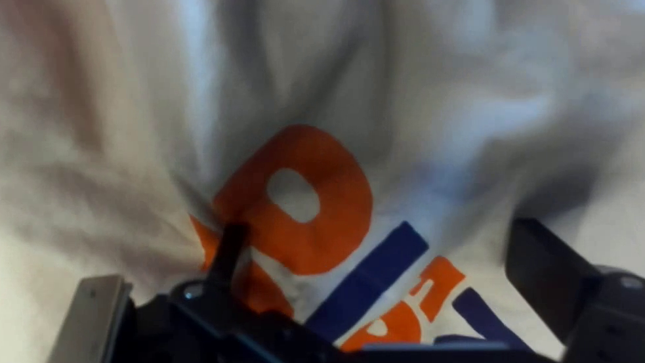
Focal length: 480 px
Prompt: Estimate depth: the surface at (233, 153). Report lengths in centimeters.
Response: The surface at (233, 153) lies at roughly 14.6 centimeters from the camera.

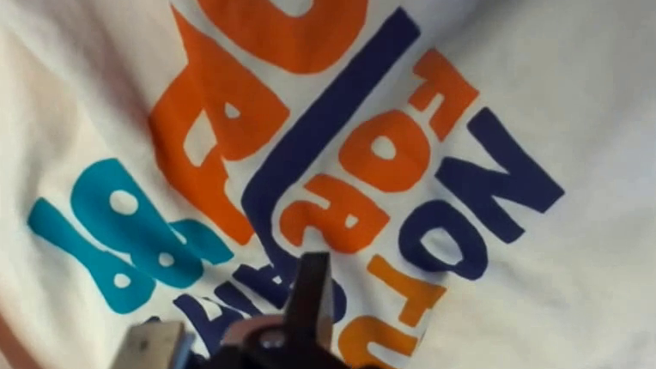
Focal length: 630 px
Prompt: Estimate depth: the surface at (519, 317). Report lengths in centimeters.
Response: The surface at (519, 317) lies at roughly 24.5 centimeters from the camera.

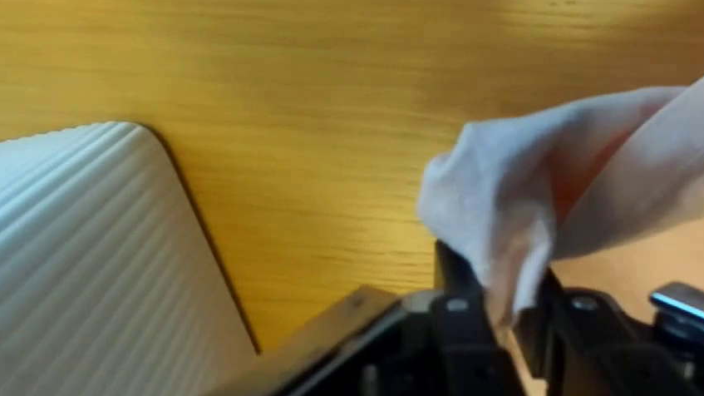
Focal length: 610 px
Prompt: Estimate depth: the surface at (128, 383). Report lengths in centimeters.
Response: The surface at (128, 383) lies at roughly 19.6 centimeters from the camera.

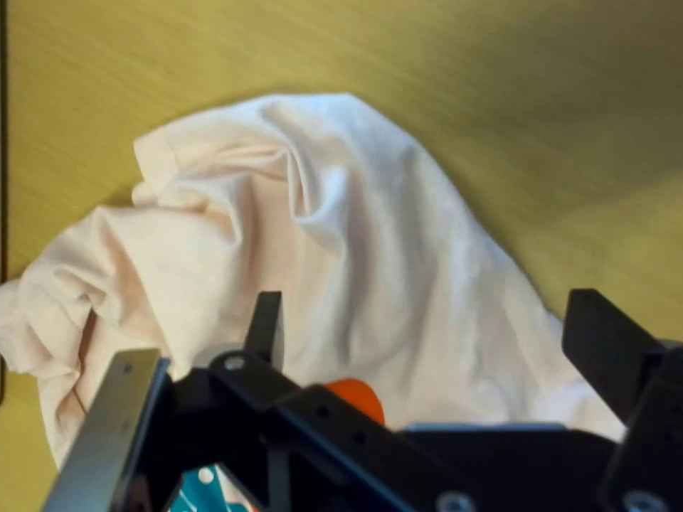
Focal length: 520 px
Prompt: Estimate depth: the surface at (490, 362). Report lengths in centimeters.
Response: The surface at (490, 362) lies at roughly 24.7 centimeters from the camera.

